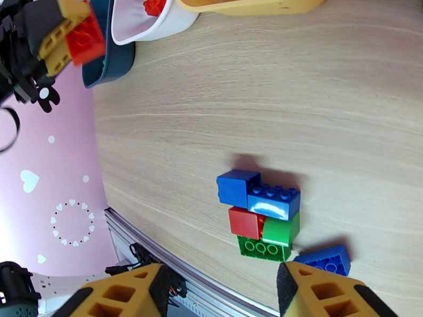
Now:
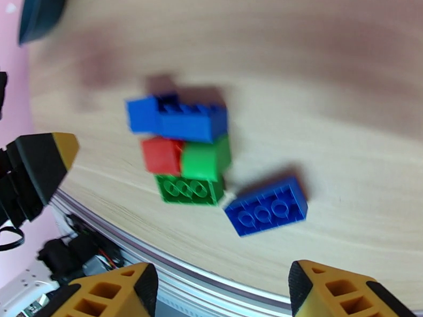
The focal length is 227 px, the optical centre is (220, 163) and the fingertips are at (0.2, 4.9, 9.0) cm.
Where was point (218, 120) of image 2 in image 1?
[294, 203]
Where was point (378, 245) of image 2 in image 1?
[398, 293]
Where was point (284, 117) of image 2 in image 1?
[342, 203]
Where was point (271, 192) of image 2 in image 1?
[326, 257]
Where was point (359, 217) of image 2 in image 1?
[386, 273]
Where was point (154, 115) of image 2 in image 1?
[242, 194]
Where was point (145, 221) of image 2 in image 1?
[217, 263]
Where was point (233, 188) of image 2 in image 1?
[297, 248]
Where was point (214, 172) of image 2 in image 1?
[287, 241]
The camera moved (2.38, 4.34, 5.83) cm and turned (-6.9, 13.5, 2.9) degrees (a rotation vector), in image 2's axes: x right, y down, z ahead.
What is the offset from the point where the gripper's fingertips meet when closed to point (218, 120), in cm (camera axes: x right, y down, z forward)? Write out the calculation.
Match in image 1: (294, 203)
Lens distortion: small
Corrected for the turn = (294, 203) rotated by (6.9, -13.5, -2.9) degrees = (239, 172)
Disparity in y = 172 - 120 = 52 px
Pixels from centre = 172 - 163 = 9 px
Depth = (focal length · move down - pixels from centre · move ahead) / disparity = (227 · 4.34 - 9 · 5.83) / 52 = (985.18 - 52.47) / 52 = 932.71 / 52 = 17.9 cm
Right of the camera = (x - centre x) · depth / focal length = (218 - 220) · 17.9 / 227 = -0.2 cm
Down from the camera = (y - centre y) · depth / focal length = (120 - 163) · 17.9 / 227 = -3.4 cm
Offset = (right, down, depth) - fingertips = (-0.2, -3.4, 17.9) - (0.2, 4.9, 9.0) = (-0.4, -8.3, 8.9) cm
Between the fingers? no
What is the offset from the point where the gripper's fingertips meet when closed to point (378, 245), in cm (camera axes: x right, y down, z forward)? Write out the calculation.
Match in image 1: (398, 293)
Lens distortion: too large to triangulate
Depth by eye ≈ 15.7 cm
Right of the camera ≈ 14.7 cm
Down from the camera ≈ 7.6 cm
Offset = (right, down, depth) - fingertips = (14.7, 7.6, 15.7) - (0.2, 4.9, 9.0) = (14.5, 2.7, 6.7) cm
Between the fingers? no
